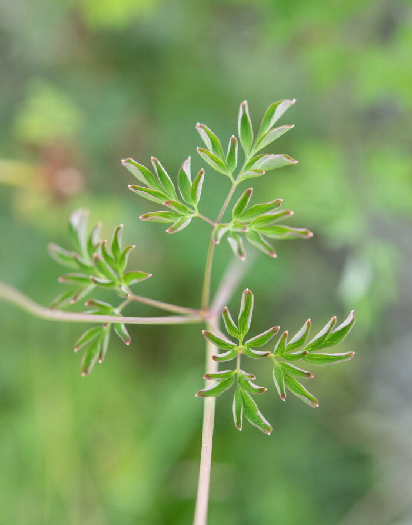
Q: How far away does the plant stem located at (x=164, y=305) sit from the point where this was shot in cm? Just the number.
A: 20.6
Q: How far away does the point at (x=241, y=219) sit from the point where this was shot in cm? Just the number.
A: 19.6
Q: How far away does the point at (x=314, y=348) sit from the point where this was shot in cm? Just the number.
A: 19.4
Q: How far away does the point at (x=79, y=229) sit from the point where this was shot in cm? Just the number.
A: 23.4
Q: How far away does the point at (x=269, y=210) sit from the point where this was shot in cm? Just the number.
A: 19.4
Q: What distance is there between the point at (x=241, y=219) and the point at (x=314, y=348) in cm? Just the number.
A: 3.7
